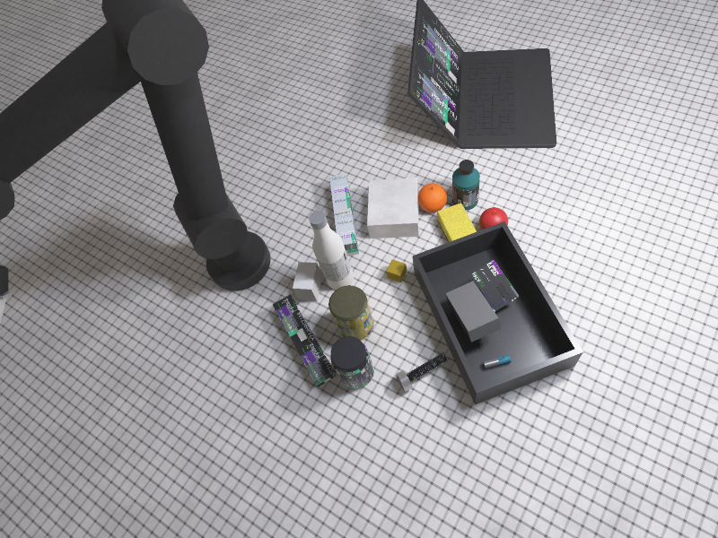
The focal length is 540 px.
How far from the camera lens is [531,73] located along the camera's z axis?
1.355 meters

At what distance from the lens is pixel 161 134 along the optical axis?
0.848m

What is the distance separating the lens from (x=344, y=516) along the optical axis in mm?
929

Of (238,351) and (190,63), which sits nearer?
(190,63)

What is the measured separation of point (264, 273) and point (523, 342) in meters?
0.563

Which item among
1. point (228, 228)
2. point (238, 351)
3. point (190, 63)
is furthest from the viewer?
point (238, 351)

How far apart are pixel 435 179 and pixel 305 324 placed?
463mm

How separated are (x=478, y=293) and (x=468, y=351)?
0.373 ft

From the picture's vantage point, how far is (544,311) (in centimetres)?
101.9

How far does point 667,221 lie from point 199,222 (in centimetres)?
94.2

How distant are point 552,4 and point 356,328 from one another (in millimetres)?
1105

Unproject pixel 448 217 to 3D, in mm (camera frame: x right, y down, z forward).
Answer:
(192, -111, 1154)

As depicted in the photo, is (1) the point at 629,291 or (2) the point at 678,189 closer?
(1) the point at 629,291

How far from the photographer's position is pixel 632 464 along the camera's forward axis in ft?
2.961

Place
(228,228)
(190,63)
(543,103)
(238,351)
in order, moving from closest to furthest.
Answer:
(190,63) → (228,228) → (238,351) → (543,103)

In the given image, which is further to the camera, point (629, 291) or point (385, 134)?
point (385, 134)

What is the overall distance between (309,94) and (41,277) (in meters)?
0.815

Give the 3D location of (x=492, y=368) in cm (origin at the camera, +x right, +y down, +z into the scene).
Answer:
(25.2, 18.7, 101.4)

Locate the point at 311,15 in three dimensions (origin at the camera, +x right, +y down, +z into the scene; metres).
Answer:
(-0.142, -0.766, 1.620)

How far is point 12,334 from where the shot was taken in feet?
4.000

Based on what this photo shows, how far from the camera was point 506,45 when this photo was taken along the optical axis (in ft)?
4.704

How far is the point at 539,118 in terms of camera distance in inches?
50.35

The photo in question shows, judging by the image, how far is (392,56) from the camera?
148.0 cm
